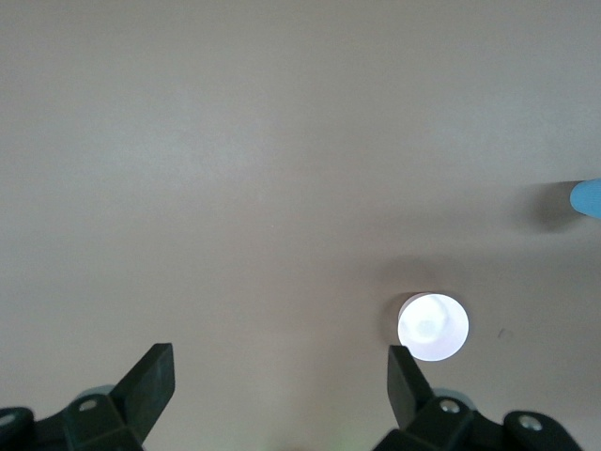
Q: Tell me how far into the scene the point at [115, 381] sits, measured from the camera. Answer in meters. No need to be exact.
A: around 0.68 m
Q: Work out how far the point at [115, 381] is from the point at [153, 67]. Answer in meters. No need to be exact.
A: around 0.57 m
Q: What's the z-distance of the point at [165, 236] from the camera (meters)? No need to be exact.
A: around 0.64 m
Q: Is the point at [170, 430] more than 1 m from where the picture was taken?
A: no
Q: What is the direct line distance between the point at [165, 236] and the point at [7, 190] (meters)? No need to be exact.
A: around 0.29 m
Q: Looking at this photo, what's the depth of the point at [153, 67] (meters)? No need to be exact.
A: around 0.60 m
